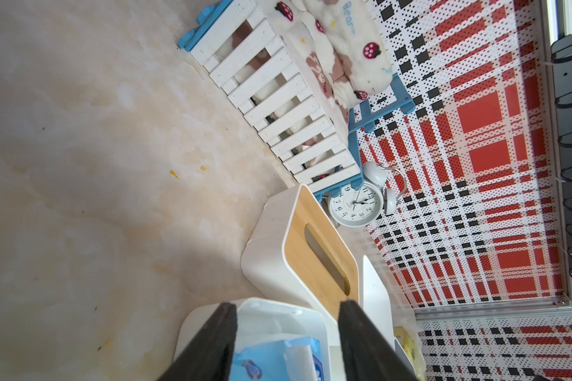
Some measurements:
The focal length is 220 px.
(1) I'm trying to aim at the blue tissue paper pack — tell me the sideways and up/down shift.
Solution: 0.019 m to the left, then 0.073 m down.
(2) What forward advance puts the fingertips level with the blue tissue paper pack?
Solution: 0.017 m.
